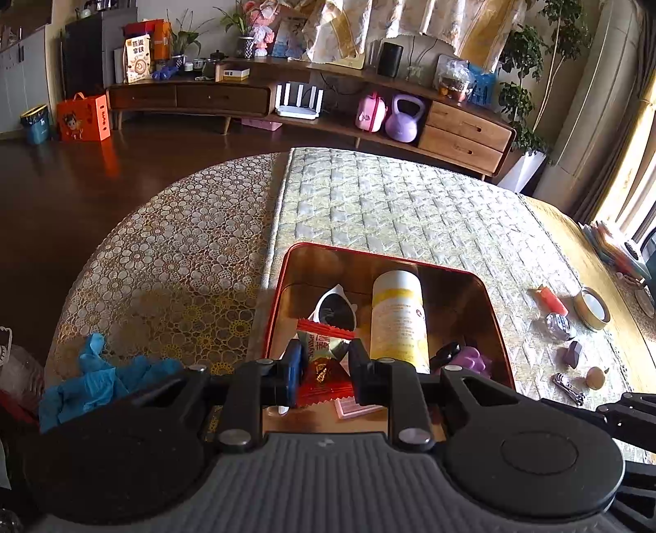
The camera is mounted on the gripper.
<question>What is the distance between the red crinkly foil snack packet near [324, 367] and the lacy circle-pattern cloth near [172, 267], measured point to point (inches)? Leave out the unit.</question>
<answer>9.1</answer>
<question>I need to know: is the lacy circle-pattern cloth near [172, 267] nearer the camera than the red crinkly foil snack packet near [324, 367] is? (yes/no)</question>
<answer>No.</answer>
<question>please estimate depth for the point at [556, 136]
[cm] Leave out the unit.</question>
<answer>137.0</answer>
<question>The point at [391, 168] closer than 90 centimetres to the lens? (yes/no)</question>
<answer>Yes.</answer>
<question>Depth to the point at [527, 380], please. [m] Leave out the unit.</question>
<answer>0.258</answer>
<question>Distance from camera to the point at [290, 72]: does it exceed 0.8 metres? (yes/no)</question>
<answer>Yes.</answer>
